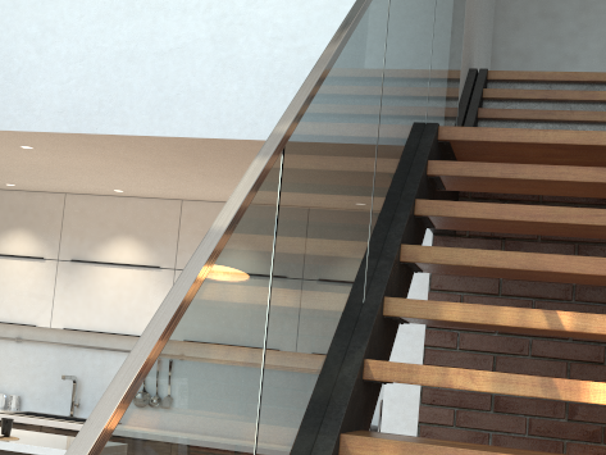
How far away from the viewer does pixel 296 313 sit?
225cm

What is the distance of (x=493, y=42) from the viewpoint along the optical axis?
9.40 metres

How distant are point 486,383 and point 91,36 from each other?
350 centimetres

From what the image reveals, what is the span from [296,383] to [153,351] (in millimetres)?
905

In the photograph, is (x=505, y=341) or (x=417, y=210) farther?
(x=505, y=341)

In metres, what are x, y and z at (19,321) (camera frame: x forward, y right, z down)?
(7.74, -1.96, 0.65)

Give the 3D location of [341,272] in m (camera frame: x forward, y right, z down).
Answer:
(2.70, 0.09, 0.11)

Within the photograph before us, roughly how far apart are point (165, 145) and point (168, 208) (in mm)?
1953

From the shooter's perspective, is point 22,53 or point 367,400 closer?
point 367,400

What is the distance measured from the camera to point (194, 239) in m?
7.56

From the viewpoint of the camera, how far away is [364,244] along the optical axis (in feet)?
9.83

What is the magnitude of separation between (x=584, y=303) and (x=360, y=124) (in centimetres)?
247

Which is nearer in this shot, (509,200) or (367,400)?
(367,400)

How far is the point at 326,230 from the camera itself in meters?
2.48

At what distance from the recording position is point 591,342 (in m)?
4.97

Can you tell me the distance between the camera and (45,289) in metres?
7.73

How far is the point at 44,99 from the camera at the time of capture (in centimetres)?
564

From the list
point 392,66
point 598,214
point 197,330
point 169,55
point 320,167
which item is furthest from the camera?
point 169,55

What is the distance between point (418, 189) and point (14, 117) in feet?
8.95

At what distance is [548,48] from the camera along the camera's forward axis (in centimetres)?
930

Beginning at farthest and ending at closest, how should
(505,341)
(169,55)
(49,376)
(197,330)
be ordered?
1. (49,376)
2. (169,55)
3. (505,341)
4. (197,330)

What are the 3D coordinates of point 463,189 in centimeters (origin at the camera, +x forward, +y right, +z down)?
(410, 56, -14)

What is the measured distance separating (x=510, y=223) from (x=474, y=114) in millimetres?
2277
